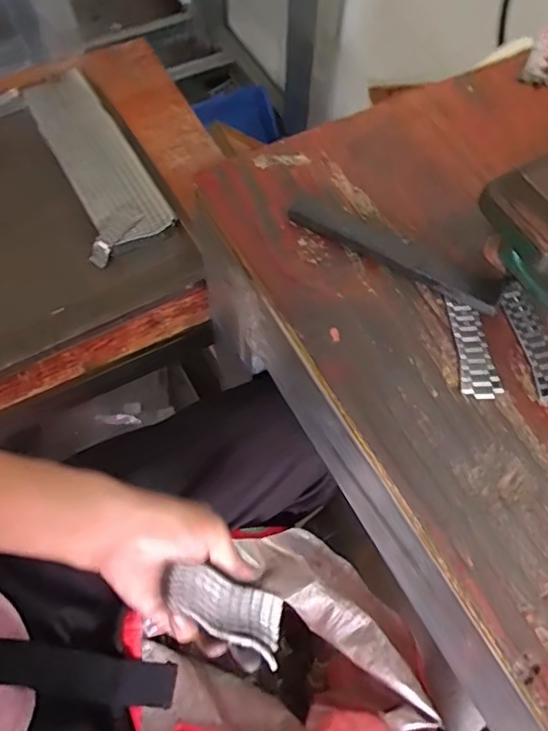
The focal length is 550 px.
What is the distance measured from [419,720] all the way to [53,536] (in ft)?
1.211

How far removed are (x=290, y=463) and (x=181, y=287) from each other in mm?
233

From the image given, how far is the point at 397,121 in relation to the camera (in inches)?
16.78

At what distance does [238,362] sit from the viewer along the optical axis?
2.261ft

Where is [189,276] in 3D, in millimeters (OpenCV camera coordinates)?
(-92, -97, 599)

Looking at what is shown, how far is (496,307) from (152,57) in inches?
28.63

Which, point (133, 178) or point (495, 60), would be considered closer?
point (495, 60)

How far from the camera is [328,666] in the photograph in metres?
0.719

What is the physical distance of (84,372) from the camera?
0.581 m

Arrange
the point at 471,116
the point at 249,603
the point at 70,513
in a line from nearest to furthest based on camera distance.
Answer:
the point at 70,513 < the point at 249,603 < the point at 471,116

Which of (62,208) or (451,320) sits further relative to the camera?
(62,208)

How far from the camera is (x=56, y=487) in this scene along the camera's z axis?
35.5cm

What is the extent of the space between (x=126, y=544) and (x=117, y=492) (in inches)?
1.29

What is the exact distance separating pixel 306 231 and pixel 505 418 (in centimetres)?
17.9

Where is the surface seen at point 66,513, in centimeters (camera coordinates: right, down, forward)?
(-12.8, 9.0, 34.8)

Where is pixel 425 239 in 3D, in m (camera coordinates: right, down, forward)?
(0.104, -0.086, 0.368)

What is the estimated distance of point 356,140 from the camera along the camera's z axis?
1.357 feet

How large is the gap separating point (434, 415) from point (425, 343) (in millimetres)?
49

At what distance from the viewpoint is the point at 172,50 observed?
59.24 inches

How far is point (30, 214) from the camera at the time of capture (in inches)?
28.51

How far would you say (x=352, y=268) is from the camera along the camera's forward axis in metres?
0.372

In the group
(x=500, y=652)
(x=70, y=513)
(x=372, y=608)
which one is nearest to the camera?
(x=500, y=652)

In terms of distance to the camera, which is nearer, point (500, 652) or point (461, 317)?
point (500, 652)
